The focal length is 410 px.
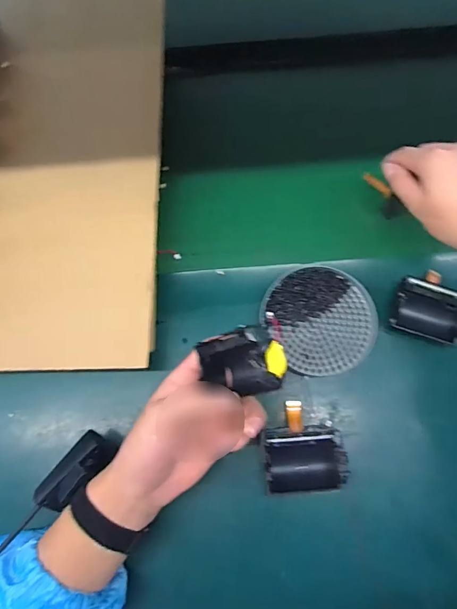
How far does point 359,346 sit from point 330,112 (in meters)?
0.519

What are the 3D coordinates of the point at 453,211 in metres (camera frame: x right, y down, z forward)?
(0.195, -0.080, 0.355)

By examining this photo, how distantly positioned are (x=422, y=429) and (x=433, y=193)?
229 millimetres

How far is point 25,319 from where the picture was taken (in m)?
0.476

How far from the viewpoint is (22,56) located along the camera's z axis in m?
0.502

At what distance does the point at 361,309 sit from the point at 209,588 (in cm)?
31.6

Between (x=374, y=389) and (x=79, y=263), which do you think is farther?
(x=79, y=263)

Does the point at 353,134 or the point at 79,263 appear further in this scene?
the point at 353,134

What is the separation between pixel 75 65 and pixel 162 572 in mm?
585

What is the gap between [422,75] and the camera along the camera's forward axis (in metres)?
0.691

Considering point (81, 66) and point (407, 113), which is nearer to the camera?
point (81, 66)

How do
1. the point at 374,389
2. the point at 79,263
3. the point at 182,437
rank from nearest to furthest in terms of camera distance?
the point at 182,437 < the point at 374,389 < the point at 79,263

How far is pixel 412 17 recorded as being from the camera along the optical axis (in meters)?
1.020

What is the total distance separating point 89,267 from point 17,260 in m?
0.084

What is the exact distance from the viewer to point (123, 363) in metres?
0.544

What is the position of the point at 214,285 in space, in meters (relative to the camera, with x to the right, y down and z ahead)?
(-0.016, -0.021, 0.460)

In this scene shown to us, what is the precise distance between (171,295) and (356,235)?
8.91 inches

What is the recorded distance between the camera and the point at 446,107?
2.227 ft

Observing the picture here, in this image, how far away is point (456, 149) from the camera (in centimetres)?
36.9

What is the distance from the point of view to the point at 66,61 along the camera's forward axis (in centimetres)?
51.6

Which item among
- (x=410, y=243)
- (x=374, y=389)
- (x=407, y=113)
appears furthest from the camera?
(x=407, y=113)

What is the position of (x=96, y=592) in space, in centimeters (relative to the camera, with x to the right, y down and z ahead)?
(-10.7, 23.5, 33.4)

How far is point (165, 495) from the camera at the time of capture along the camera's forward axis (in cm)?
34.0
